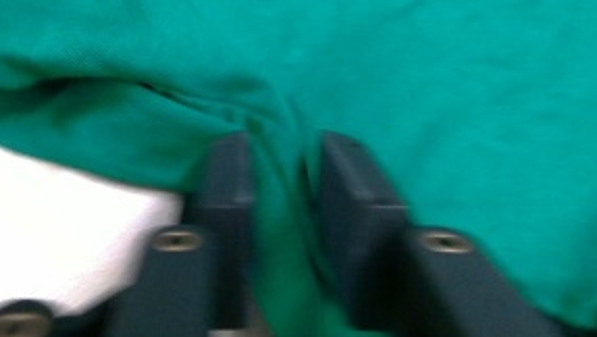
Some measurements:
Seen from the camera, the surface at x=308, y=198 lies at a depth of 99 millimetres.
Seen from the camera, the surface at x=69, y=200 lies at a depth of 93 millimetres.
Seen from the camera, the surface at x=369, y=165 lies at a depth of 88 millimetres.
